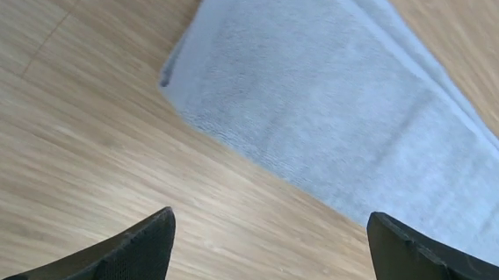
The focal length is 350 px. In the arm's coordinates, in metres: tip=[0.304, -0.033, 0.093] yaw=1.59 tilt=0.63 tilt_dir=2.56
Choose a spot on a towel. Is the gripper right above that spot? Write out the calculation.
Towel: pixel (295, 65)
Going straight down, the gripper lands at: (225, 157)
Error right in the image ≈ 0.047 m
Error up in the image ≈ 0.055 m
Image right, in the arm's axes = (cos(yaw), sin(yaw)) = (cos(1.59), sin(1.59)) = (-0.019, 1.000)
Image up, in the arm's axes = (-sin(yaw), cos(yaw)) = (-1.000, -0.019)
Move = error right × image right + error up × image up = 0.047 × (-0.019, 1.000) + 0.055 × (-1.000, -0.019) = (-0.056, 0.046) m
Goal = tip + move = (0.304, -0.033) + (-0.056, 0.046) = (0.248, 0.013) m
Distance to move = √((-0.056)² + 0.046²) = 0.072 m
Lined up (within 0.02 m)? 0.072 ≥ 0.02, so no
